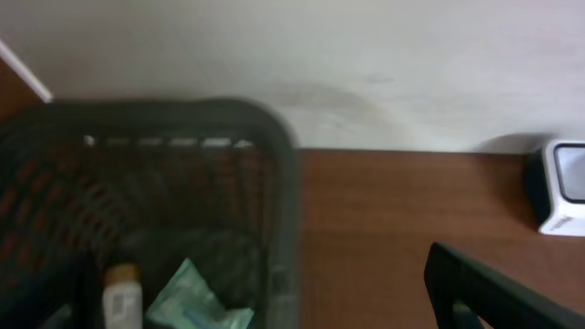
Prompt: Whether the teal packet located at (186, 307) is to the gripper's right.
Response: no

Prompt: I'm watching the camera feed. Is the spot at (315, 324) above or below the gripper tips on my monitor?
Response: below

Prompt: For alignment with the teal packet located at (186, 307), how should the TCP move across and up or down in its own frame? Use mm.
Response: left: 95 millimeters, then down: 286 millimeters

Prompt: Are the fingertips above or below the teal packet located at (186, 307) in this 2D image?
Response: above

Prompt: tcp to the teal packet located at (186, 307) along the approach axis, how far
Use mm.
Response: 207 millimeters

